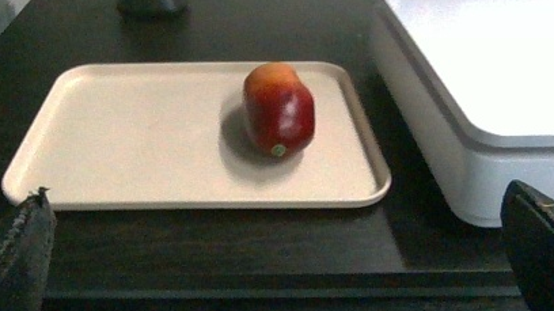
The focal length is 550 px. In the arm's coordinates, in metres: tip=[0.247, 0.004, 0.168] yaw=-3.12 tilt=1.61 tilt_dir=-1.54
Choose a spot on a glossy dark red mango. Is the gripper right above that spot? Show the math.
Glossy dark red mango: at (279, 113)
Spot straight below the gripper: below the picture
Gap right in the picture ≈ 0.034 m
Gap up in the picture ≈ 0.294 m
Picture right, in the arm's axes = (cos(yaw), sin(yaw)) = (cos(-3.12), sin(-3.12)) = (-1.000, -0.022)
Picture up, in the arm's axes = (-sin(yaw), cos(yaw)) = (0.022, -1.000)
Move = gap right × picture right + gap up × picture up = 0.034 × (-1.000, -0.022) + 0.294 × (0.022, -1.000) = (-0.028, -0.295) m
New position = tip + move = (0.247, 0.004) + (-0.028, -0.295) = (0.219, -0.291) m
Distance to move = √((-0.028)² + (-0.295)²) = 0.296 m
Lined up (within 0.02 m)? 0.296 ≥ 0.02, so no
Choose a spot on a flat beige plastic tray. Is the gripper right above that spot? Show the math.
Flat beige plastic tray: at (131, 151)
Spot straight below the gripper: below the picture
Gap right in the picture ≈ -0.090 m
Gap up in the picture ≈ 0.316 m
Picture right, in the arm's axes = (cos(yaw), sin(yaw)) = (cos(-3.12), sin(-3.12)) = (-1.000, -0.022)
Picture up, in the arm's axes = (-sin(yaw), cos(yaw)) = (0.022, -1.000)
Move = gap right × picture right + gap up × picture up = -0.090 × (-1.000, -0.022) + 0.316 × (0.022, -1.000) = (0.097, -0.314) m
New position = tip + move = (0.247, 0.004) + (0.097, -0.314) = (0.344, -0.310) m
Distance to move = √(0.097² + (-0.314)²) = 0.329 m
Lined up (within 0.02 m)? 0.329 ≥ 0.02, so no
